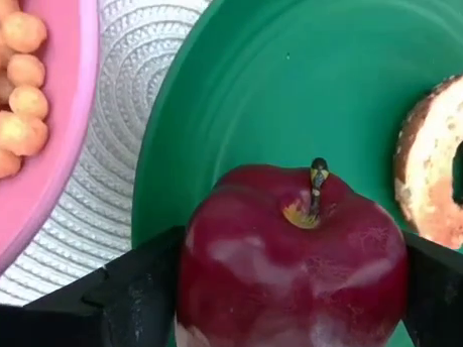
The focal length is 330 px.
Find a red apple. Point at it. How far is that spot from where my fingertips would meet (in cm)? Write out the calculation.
Where the fingertips would meet: at (282, 240), depth ≈ 11.0 cm
Red apple: at (295, 266), depth ≈ 7.4 cm
Forward = object depth - fingertip depth = 7.4 - 11.0 = -3.6 cm
Right of the fingertips ≈ 0.0 cm
Down from the fingertips ≈ 0.0 cm
Distance = sqrt(forward^2 + right^2 + down^2) = sqrt((-3.6)^2 + 0.0^2 + 0.0^2) = 3.6 cm
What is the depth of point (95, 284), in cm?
6.6
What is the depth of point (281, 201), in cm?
8.8
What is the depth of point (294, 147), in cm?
16.0
